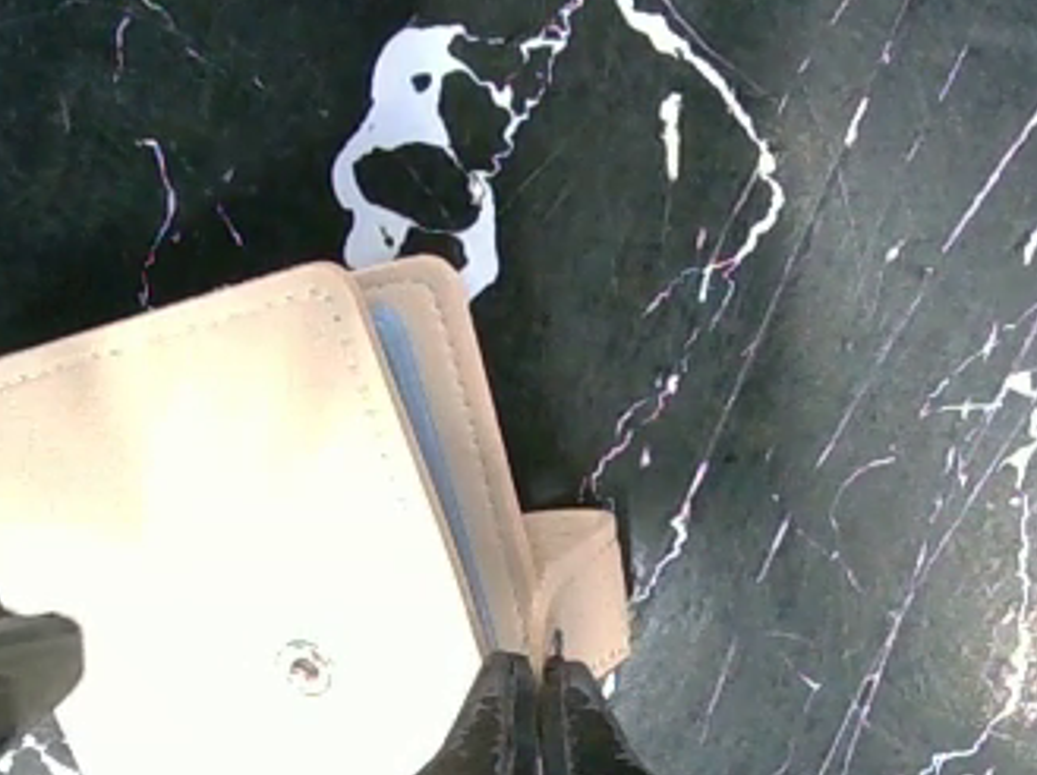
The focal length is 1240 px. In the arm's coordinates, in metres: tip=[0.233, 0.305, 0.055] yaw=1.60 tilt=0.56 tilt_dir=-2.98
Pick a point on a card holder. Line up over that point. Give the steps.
Card holder: at (247, 477)
Spot straight below the gripper: (557, 631)
Offset right in the picture ~ -0.039 m
Offset up in the picture ~ 0.023 m
Picture right, in the arm's axes = (cos(yaw), sin(yaw)) = (cos(1.60), sin(1.60)) = (-0.029, 1.000)
Picture up, in the arm's axes = (-sin(yaw), cos(yaw)) = (-1.000, -0.029)
Move = offset right * picture right + offset up * picture up = -0.039 * (-0.029, 1.000) + 0.023 * (-1.000, -0.029) = (-0.022, -0.040) m
Target = tip + move = (0.233, 0.305) + (-0.022, -0.040) = (0.211, 0.265) m
Distance to move = sqrt((-0.022)**2 + (-0.040)**2) = 0.046 m
Lined up to begin with (within 0.02 m)? 0.046 >= 0.02, so no
